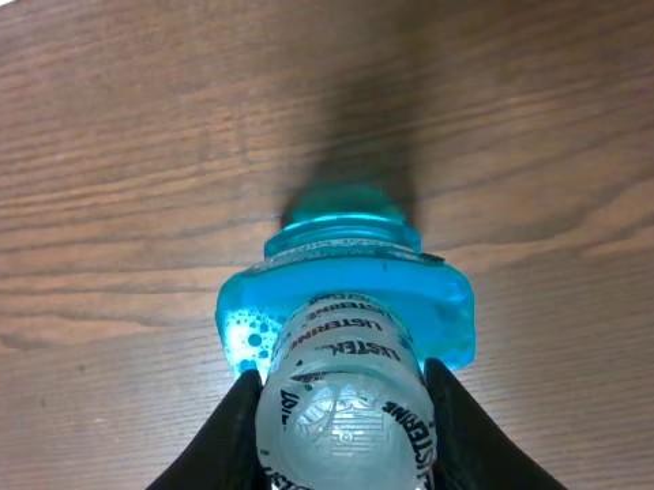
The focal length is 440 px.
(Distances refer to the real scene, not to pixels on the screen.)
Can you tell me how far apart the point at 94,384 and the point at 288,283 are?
225 mm

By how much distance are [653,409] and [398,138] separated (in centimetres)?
21.0

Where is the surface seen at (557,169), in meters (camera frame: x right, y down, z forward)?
(0.121, -0.040, 0.228)

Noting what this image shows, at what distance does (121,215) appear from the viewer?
25.2cm

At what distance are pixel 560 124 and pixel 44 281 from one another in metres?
0.304

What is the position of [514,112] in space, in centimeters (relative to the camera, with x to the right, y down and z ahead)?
(9.6, -6.8, 22.5)

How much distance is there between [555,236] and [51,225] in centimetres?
28.4

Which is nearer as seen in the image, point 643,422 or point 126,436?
point 643,422

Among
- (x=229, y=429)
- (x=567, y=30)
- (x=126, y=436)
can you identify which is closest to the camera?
(x=229, y=429)

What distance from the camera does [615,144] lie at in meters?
0.224

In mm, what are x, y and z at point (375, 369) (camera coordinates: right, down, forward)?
(8, 20, 72)

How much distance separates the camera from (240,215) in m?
0.246

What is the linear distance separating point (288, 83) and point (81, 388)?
0.735ft

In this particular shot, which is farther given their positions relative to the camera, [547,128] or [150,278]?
[150,278]

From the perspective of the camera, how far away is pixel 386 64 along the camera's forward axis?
22.6cm

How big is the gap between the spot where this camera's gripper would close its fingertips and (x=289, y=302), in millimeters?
28

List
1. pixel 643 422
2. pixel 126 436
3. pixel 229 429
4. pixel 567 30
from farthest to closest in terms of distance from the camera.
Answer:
pixel 126 436 → pixel 643 422 → pixel 567 30 → pixel 229 429

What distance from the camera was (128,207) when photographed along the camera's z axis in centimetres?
25.1

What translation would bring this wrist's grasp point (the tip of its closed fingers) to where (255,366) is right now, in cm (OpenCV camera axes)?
(-2.0, -0.2, 2.3)

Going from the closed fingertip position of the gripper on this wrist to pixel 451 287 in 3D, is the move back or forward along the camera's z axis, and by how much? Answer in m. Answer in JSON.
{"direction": "forward", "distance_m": 0.024}

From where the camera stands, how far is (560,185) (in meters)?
0.229

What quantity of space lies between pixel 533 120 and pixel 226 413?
0.217m

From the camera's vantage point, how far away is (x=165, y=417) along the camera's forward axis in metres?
0.275

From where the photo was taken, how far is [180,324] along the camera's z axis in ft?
0.860

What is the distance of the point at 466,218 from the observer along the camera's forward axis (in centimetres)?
23.6

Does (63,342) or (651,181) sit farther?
(63,342)

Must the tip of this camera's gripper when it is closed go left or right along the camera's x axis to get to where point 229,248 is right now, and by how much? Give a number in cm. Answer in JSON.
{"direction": "left", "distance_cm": 5.6}
